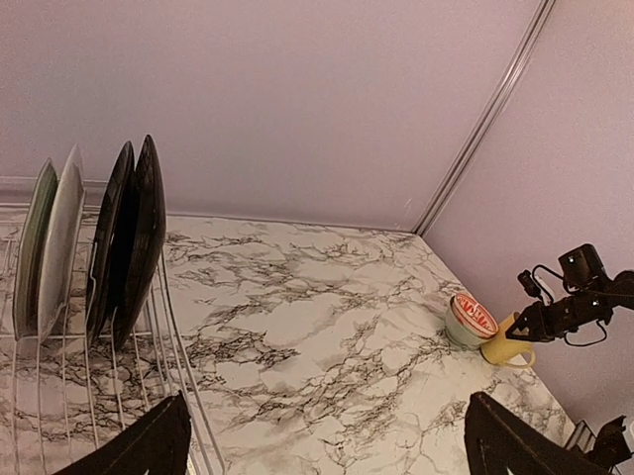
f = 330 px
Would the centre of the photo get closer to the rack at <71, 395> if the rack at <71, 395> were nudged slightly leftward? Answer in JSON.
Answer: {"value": "no"}
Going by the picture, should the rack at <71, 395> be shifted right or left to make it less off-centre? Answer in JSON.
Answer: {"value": "right"}
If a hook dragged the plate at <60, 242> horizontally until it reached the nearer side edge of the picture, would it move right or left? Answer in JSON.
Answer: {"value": "left"}
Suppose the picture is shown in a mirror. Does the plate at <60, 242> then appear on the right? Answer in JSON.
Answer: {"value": "yes"}
